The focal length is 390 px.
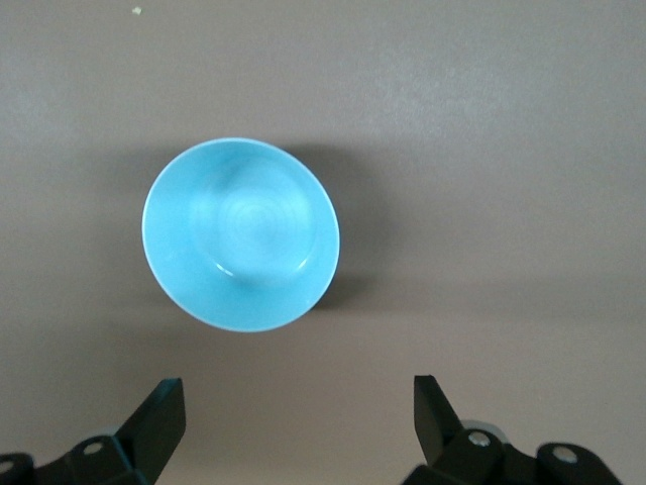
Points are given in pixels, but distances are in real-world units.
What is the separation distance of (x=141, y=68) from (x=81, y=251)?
14.3 centimetres

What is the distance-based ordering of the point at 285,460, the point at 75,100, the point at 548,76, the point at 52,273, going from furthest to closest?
the point at 285,460 > the point at 52,273 > the point at 75,100 > the point at 548,76

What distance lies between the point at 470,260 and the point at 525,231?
0.04 metres

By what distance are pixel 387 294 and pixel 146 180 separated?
19.3cm

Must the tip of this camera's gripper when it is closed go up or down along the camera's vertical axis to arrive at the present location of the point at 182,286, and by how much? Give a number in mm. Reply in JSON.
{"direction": "up", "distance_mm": 31}

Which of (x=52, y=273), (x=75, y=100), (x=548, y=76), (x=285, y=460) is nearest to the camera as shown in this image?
(x=548, y=76)

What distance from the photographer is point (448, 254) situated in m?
0.28

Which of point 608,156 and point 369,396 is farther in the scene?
point 369,396

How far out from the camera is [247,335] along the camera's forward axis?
1.007ft

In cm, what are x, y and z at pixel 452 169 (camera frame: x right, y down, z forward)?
(8.6, -5.1, 26.3)

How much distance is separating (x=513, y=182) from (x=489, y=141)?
3.3cm

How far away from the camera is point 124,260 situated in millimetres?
296

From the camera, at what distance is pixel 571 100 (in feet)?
0.81

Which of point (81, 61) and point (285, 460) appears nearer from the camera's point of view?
point (81, 61)

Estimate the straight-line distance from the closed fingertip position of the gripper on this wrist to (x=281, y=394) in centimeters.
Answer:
16.9

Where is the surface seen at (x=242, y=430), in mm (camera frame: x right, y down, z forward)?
(-70, 158, 329)

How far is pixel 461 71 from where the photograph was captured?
0.25 m

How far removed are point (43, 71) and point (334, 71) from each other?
19.8 cm

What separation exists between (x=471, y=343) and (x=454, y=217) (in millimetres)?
99

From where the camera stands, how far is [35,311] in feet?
1.02

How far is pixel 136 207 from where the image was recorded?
285 millimetres

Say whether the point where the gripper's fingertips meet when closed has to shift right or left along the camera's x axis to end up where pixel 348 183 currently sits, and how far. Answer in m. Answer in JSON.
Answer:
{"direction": "right", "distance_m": 0.027}

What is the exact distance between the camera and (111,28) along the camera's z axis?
253 mm

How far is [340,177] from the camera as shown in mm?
270

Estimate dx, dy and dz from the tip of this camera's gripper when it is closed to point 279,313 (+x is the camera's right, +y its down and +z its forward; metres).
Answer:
(-0.020, -0.014, 0.092)

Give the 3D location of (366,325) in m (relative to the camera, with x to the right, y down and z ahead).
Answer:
(0.031, 0.062, 0.298)
